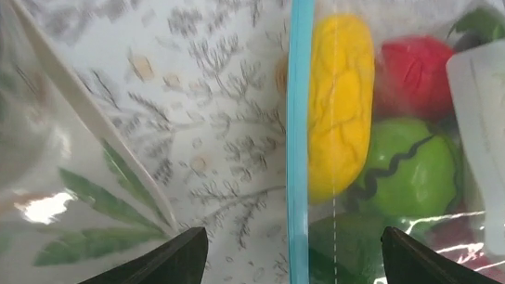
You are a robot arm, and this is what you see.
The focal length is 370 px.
### In which direction, left or right, would the zip-top bag at (356, 283) travel across the frame if it were brought toward the middle?
left

### Hooking the leaf-patterned dish at (55, 195) and towing it rightward across the picture would take it which way, away from the centre or toward the centre?
toward the centre

### Moving the zip-top bag at (356, 283) which way, left or right, would make it less off-centre in the picture?
left

